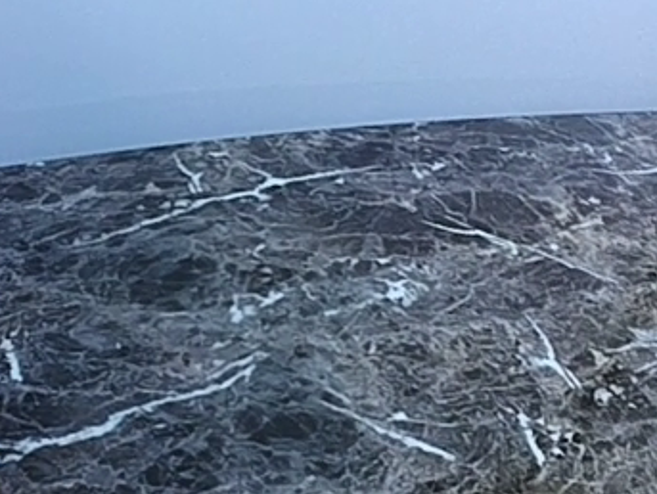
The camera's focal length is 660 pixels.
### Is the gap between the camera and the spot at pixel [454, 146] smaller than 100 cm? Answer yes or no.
Yes.

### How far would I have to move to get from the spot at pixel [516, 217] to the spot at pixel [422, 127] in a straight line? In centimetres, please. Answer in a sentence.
My estimate is 16.6 cm.

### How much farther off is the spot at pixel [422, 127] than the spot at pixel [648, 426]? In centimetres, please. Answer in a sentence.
It's 29.2 cm farther away.

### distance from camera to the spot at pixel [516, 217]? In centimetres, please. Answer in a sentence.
It's about 56.3 cm away.

